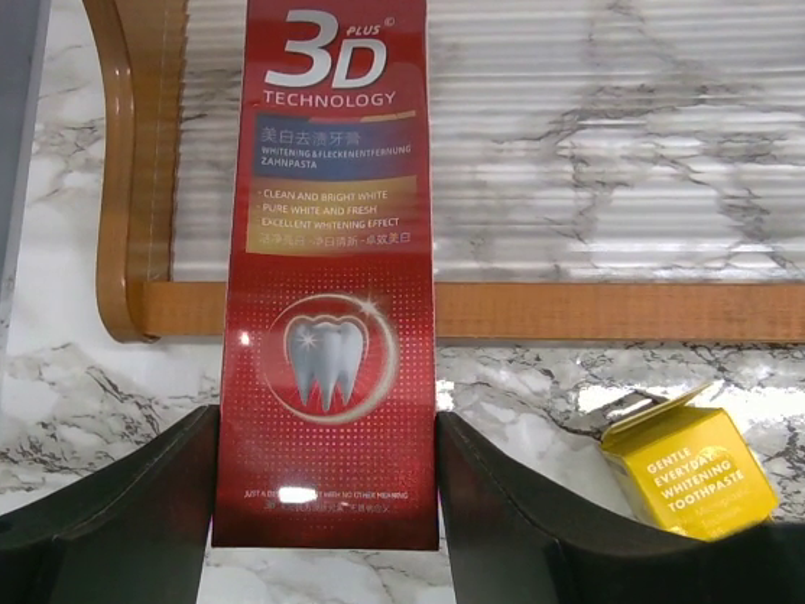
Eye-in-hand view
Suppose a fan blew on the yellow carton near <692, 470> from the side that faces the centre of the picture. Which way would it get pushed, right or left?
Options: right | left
right
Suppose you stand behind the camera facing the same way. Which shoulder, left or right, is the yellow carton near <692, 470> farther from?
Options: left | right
left
